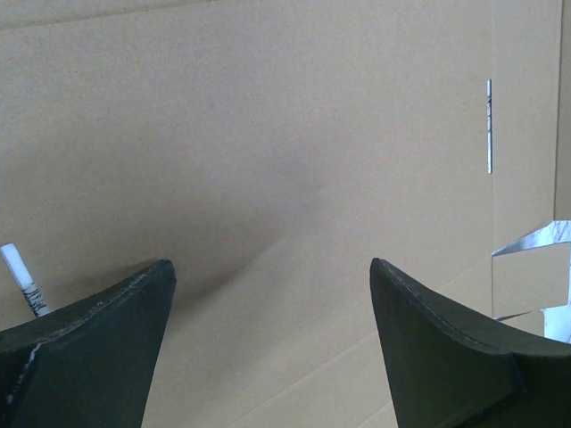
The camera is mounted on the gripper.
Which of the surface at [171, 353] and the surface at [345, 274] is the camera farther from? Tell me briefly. The surface at [345, 274], by depth.
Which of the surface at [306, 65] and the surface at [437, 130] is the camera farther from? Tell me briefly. The surface at [437, 130], by depth.
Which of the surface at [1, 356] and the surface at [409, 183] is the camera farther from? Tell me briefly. The surface at [409, 183], by depth.
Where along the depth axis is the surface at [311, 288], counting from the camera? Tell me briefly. About 196 mm.
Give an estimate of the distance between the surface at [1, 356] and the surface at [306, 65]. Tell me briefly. Looks like 147 mm.
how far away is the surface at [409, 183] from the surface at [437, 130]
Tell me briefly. Approximately 34 mm.
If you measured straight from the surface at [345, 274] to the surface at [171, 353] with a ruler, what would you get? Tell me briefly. 95 mm or so.
